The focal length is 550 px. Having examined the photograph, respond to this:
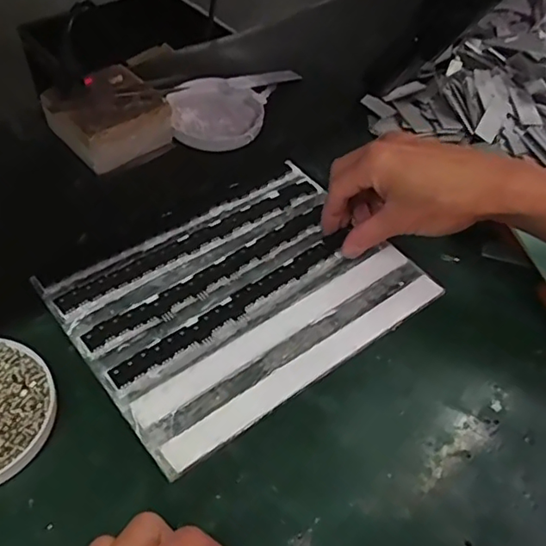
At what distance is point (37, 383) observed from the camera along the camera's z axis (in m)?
0.35

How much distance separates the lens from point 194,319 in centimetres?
39.3

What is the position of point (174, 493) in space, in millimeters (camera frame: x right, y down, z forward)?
(-57, 128, 321)

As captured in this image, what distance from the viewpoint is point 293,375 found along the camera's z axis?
0.37 m

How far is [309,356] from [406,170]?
0.469ft

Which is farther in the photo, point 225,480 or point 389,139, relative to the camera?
point 389,139

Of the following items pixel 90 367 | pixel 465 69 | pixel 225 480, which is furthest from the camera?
pixel 465 69

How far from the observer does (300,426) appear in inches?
13.91

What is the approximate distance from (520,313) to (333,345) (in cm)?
15.6

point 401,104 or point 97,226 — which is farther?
point 401,104

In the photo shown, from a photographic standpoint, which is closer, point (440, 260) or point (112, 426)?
point (112, 426)

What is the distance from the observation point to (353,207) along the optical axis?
45.0 cm

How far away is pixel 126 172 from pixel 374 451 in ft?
1.10

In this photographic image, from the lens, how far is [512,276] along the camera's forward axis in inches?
17.72

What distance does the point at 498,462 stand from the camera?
1.146 ft

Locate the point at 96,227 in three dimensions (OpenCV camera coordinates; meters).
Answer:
(-0.151, -0.039, 0.476)

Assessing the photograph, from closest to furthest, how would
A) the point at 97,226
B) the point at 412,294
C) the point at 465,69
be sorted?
1. the point at 412,294
2. the point at 97,226
3. the point at 465,69

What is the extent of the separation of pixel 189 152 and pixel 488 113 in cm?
29.2

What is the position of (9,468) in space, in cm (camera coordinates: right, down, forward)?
(-15.4, 11.4, 32.2)

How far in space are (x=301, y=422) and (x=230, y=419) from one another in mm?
46

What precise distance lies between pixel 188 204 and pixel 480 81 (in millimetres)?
310

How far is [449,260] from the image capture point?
457mm

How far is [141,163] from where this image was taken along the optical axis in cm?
52.5
